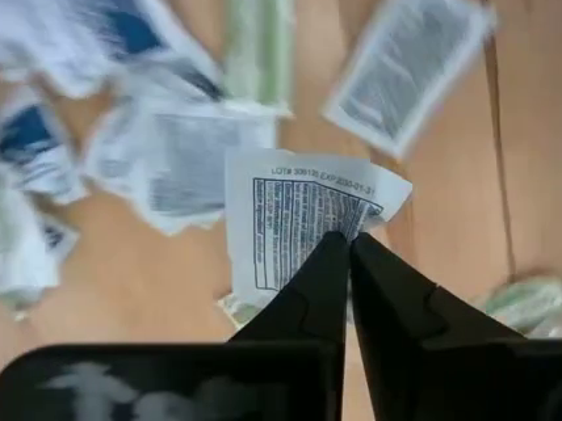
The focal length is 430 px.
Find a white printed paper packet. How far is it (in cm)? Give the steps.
Location: (430, 28)
Edges: (363, 32), (450, 85)
Span in pixels = sqrt((450 - 363)^2 + (85 - 32)^2) = 102 px
True span ≈ 3.5 cm
Depth = focal length * true span / span in pixels = 430 * 3.5 / 102 = 14.8 cm
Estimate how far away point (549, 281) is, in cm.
17.3
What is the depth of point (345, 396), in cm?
21.7
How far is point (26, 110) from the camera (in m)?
0.166
